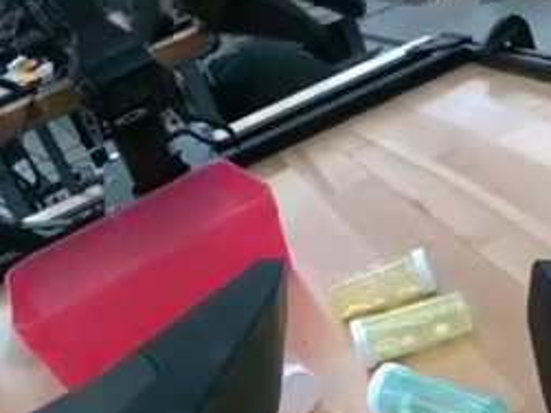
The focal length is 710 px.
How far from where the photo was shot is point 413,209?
1.707 ft

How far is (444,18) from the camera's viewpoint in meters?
3.95

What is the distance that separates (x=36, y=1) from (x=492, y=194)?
1.575 feet

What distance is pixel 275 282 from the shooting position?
0.316ft

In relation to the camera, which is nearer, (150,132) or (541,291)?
(541,291)

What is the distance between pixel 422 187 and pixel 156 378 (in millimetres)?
495

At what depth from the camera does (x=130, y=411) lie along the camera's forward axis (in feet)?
0.21

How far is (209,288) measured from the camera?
481 millimetres

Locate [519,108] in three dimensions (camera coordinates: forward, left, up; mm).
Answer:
(606, -218, 87)

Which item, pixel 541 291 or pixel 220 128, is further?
pixel 220 128

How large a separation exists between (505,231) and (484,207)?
0.04 meters

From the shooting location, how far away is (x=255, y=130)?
0.80 m

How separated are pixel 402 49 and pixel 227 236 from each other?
1.583ft

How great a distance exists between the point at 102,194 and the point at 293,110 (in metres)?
0.23

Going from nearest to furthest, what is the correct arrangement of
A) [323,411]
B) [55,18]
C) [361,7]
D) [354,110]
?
[323,411] → [361,7] → [55,18] → [354,110]

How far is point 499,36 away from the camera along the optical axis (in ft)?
2.39

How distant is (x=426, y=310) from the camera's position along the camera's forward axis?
0.37m

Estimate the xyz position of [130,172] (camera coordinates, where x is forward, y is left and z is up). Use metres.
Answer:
(0.754, 0.149, 0.036)

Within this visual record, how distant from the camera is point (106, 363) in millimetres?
468

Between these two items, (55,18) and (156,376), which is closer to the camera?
(156,376)

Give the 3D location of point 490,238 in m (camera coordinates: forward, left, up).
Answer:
(0.443, -0.139, -0.020)

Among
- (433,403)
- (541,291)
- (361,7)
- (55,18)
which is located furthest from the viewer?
(55,18)

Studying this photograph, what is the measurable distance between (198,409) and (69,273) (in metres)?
0.50
